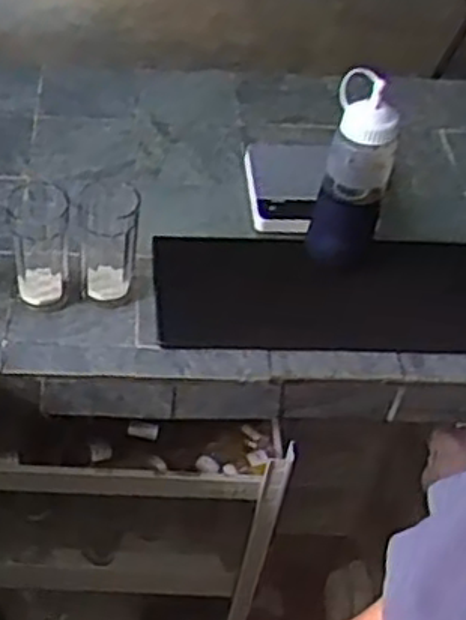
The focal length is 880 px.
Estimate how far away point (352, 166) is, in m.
0.96
